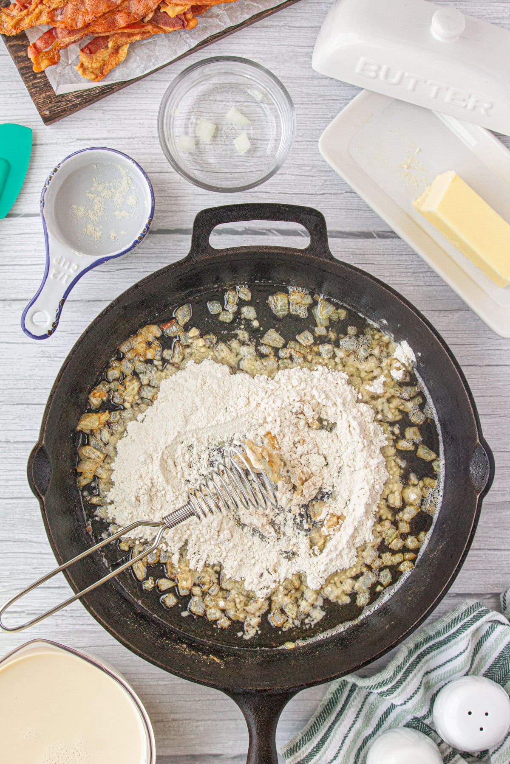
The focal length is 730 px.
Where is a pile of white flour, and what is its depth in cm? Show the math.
Location: (303, 451)
Opposite edges: (117, 451), (383, 484)
Span in pixels = √((383 − 117)² + (484 − 451)²) = 268 px
Physical span ≈ 18.8 cm
Distance = focal length × physical span / span in pixels = 730 × 18.8 / 268 = 51.2 cm
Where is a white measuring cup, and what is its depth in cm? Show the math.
Location: (86, 225)
Opposite edges: (29, 336), (122, 154)
Span in pixels = √((122 − 29)² + (336 − 154)²) = 204 px
Physical span ≈ 14.5 cm
Distance = focal length × physical span / span in pixels = 730 × 14.5 / 204 = 51.9 cm
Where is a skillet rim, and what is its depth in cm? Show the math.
Location: (330, 640)
Opposite edges: (249, 690), (291, 251)
Span in pixels = √((291 − 249)² + (690 − 251)²) = 441 px
Physical span ≈ 30.2 cm
Distance = focal length × physical span / span in pixels = 730 × 30.2 / 441 = 50.0 cm
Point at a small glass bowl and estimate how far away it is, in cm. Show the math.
Location: (214, 106)
Opposite edges: (168, 88), (284, 160)
Span in pixels = √((284 − 168)² + (160 − 88)²) = 137 px
Physical span ≈ 10.2 cm
Distance = focal length × physical span / span in pixels = 730 × 10.2 / 137 = 54.4 cm
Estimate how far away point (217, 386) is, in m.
0.51
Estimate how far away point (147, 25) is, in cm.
51.2
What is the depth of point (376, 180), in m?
0.53
